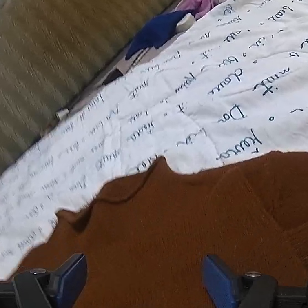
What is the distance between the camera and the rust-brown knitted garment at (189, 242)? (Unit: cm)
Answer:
The depth is 20.2cm.
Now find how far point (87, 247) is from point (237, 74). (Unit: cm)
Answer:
They're about 24.8cm apart.
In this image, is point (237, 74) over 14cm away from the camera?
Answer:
Yes.
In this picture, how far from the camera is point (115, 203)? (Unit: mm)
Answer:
Approximately 297mm.
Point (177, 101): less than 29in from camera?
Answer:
Yes.
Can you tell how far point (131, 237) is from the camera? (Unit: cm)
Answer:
I'd estimate 24.9cm.
